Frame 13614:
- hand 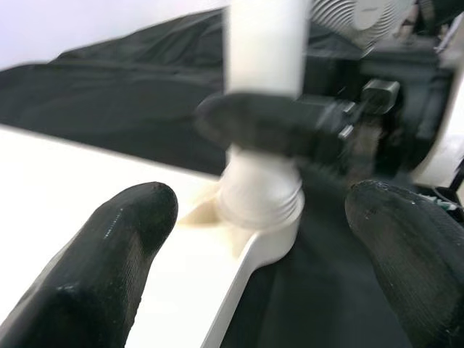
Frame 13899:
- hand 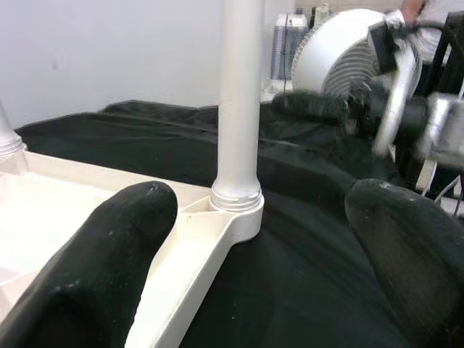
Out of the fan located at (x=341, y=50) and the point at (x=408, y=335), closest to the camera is the point at (x=408, y=335).
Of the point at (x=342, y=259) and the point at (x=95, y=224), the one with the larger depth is the point at (x=342, y=259).
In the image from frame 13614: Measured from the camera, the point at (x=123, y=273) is 63mm away.
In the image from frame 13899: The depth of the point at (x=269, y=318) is 229mm.
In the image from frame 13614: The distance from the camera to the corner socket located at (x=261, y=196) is 186mm.
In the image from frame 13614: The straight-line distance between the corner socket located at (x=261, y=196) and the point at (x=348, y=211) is 90mm.
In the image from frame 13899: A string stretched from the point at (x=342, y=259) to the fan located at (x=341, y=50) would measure 466mm.
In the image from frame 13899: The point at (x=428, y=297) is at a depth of 66mm.
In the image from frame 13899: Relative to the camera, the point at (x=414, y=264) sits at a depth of 70mm.
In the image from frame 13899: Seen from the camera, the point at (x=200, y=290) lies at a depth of 229mm.
